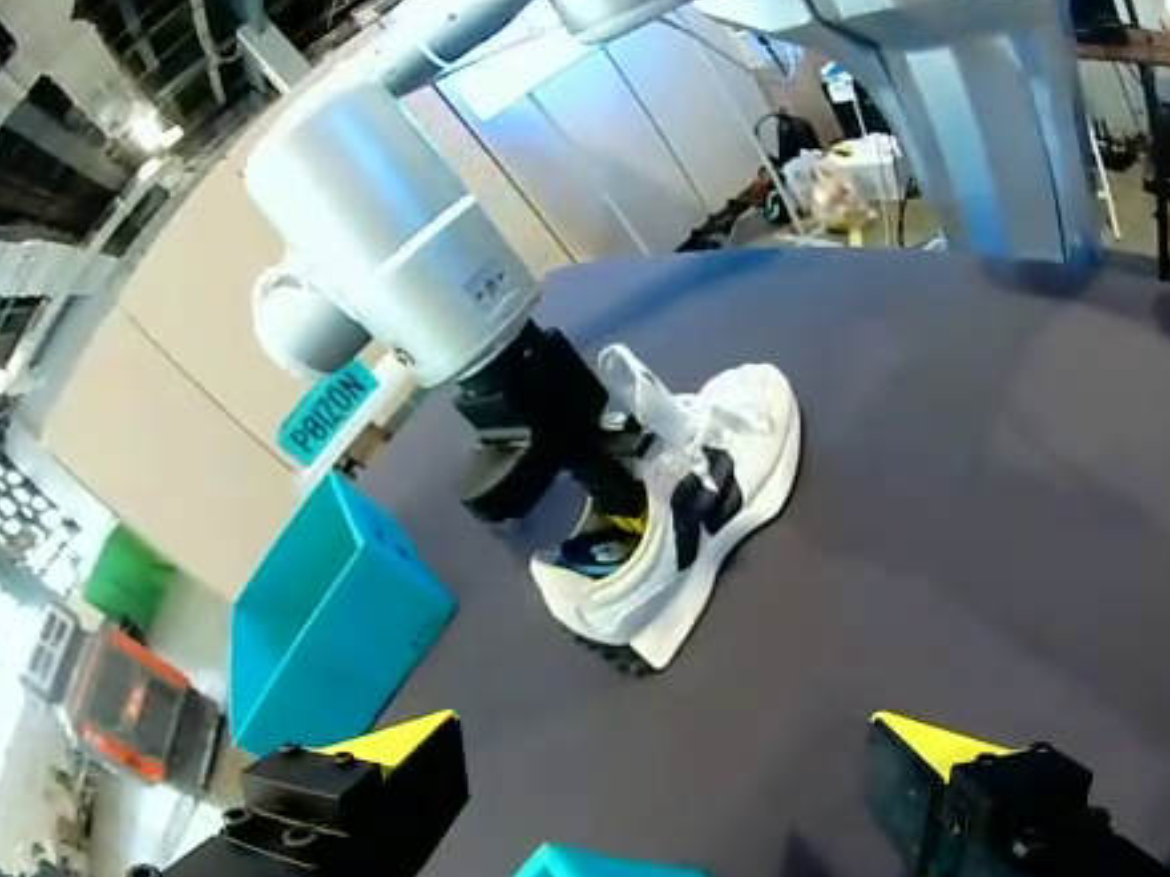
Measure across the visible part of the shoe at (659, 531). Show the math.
Real size ~ 22.0 cm
Endpoints: (622, 647), (710, 380)
Size in the image = sqrt((710 - 622)**2 + (647 - 380)**2) = 281 px
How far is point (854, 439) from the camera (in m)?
0.458
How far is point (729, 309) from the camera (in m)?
0.692
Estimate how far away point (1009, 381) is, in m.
0.404
